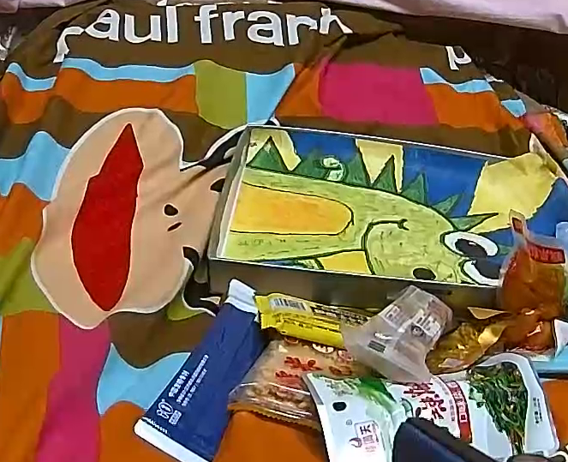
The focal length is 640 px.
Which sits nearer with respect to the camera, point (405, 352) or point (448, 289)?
point (405, 352)

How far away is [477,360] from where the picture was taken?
39.4cm

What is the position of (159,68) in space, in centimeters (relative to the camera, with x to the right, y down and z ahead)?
(-13.8, -18.7, 70.0)

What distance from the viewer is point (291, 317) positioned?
0.408 meters

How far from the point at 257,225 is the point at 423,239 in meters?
0.155

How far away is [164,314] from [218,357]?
68 millimetres

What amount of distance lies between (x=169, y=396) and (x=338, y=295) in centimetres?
19.1

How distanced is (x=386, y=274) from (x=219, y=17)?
1.379ft

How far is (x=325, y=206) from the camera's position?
2.023ft

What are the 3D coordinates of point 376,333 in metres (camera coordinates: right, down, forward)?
(0.052, 0.056, 0.346)

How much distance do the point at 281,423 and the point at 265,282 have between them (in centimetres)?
15.5

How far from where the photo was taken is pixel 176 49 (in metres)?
0.730

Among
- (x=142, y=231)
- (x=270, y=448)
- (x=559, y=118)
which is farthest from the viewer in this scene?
(x=559, y=118)

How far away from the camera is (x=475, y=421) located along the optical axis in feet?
1.075

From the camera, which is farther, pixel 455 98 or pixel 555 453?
pixel 455 98

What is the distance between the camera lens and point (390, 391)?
1.123 ft

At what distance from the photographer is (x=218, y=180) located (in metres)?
0.612

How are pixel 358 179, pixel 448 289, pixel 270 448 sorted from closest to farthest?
pixel 270 448 < pixel 448 289 < pixel 358 179

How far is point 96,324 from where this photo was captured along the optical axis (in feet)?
1.295

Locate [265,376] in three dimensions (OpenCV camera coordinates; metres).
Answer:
(-0.010, 0.082, 0.353)

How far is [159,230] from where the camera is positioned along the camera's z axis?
53.7cm

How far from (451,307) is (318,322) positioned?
0.123 metres

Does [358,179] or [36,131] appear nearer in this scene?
[36,131]
